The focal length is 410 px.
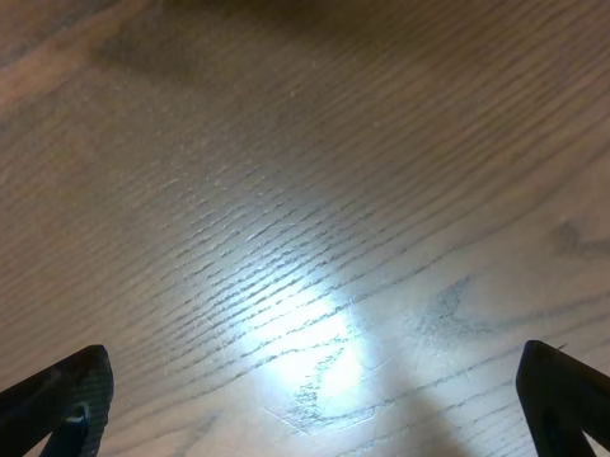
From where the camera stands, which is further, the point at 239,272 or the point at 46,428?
the point at 239,272

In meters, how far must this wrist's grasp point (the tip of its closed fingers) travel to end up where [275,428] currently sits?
0.16

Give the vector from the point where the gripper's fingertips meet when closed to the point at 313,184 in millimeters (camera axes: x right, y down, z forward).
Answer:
(3, -55, 99)

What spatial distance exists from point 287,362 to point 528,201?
14.9 cm

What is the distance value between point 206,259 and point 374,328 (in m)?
0.09

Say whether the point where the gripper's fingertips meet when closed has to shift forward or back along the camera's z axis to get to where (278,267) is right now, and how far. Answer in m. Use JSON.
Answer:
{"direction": "forward", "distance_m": 0.112}

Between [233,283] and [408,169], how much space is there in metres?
0.10

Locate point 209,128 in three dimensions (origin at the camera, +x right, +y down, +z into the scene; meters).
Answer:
(-0.043, -0.045, 0.185)

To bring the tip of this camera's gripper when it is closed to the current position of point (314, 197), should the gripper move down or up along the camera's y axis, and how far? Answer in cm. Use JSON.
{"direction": "up", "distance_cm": 4.9}

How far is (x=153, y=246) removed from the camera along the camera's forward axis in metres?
0.20

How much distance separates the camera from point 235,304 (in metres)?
0.21

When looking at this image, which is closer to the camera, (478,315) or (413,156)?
(413,156)

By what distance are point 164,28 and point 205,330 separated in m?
0.14

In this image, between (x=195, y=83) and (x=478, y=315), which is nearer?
(x=195, y=83)

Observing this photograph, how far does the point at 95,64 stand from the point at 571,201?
230 millimetres

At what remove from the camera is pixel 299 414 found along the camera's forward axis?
0.23 metres

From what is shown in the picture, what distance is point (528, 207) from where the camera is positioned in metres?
0.20

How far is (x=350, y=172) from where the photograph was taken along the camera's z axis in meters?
0.19

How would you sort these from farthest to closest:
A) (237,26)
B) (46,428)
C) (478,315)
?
(478,315) → (237,26) → (46,428)

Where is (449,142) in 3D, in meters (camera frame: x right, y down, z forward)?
(0.067, -0.040, 0.190)

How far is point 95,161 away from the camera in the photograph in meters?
0.19

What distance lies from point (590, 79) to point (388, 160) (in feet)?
0.32

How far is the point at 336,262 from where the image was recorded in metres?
0.21

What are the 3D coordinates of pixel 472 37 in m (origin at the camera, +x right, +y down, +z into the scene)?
(0.073, -0.083, 0.177)

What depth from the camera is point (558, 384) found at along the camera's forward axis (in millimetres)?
78

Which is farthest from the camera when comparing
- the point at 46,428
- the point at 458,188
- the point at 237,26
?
the point at 458,188

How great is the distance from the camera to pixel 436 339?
0.729ft
